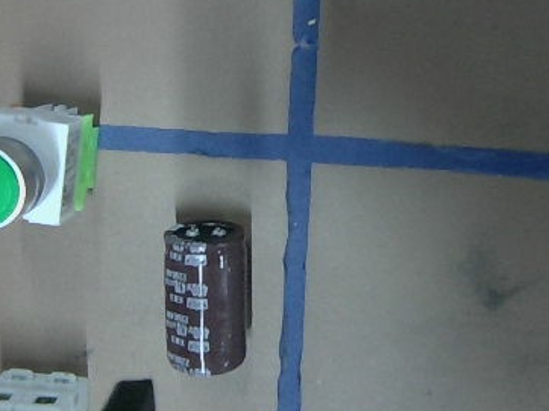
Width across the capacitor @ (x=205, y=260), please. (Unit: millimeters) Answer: 30 millimeters
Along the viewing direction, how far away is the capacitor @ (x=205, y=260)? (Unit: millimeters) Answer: 251 millimeters
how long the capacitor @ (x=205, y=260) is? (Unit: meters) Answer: 0.057 meters
